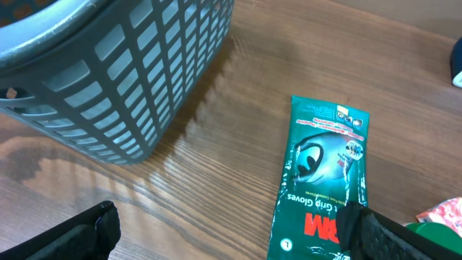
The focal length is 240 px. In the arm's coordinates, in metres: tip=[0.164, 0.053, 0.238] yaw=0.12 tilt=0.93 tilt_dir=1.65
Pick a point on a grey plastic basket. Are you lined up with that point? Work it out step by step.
Grey plastic basket: pixel (98, 81)
Where the gripper would land if lowered straight down: (218, 239)
Error right in the picture ~ -0.093 m
Error up in the picture ~ 0.093 m
Picture right, in the arm's axes = (cos(yaw), sin(yaw)) = (cos(0.12), sin(0.12)) = (0.993, 0.120)
Picture up, in the arm's axes = (-sin(yaw), cos(yaw)) = (-0.120, 0.993)
Move = error right * picture right + error up * picture up = -0.093 * (0.993, 0.120) + 0.093 * (-0.120, 0.993) = (-0.104, 0.081) m
New position = tip + move = (0.164, 0.053) + (-0.104, 0.081) = (0.060, 0.134) m
Distance to move = sqrt((-0.104)**2 + 0.081**2) = 0.132 m
Lined up (within 0.02 m)? 0.132 >= 0.02, so no
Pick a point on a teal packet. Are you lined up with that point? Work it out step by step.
Teal packet: pixel (323, 180)
Where the gripper would land if lowered straight down: (218, 239)
Error right in the picture ~ 0.155 m
Error up in the picture ~ 0.082 m
Picture right, in the arm's axes = (cos(yaw), sin(yaw)) = (cos(0.12), sin(0.12)) = (0.993, 0.120)
Picture up, in the arm's axes = (-sin(yaw), cos(yaw)) = (-0.120, 0.993)
Move = error right * picture right + error up * picture up = 0.155 * (0.993, 0.120) + 0.082 * (-0.120, 0.993) = (0.144, 0.100) m
New position = tip + move = (0.164, 0.053) + (0.144, 0.100) = (0.308, 0.153) m
Distance to move = sqrt(0.144**2 + 0.100**2) = 0.175 m
Lined up (within 0.02 m)? 0.175 >= 0.02, so no
